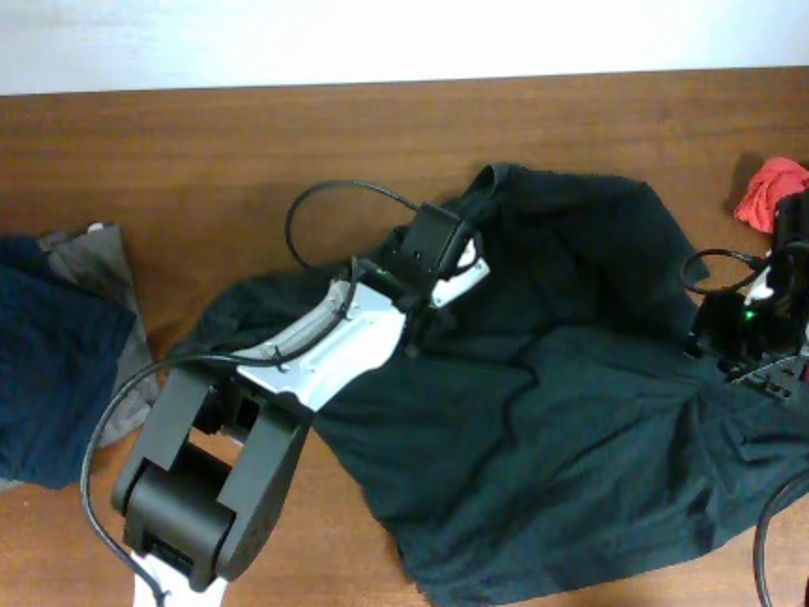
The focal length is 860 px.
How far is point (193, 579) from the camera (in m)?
0.54
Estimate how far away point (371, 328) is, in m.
0.64
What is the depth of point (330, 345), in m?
0.60
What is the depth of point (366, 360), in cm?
65.8
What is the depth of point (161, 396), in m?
0.53
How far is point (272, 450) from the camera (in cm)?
51.1
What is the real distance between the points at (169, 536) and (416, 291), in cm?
27.9
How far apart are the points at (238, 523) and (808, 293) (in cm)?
43.7
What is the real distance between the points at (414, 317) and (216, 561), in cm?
26.9
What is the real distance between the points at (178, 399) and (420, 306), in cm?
24.7
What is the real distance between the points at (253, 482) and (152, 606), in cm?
14.4
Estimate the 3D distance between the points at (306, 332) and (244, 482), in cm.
12.7
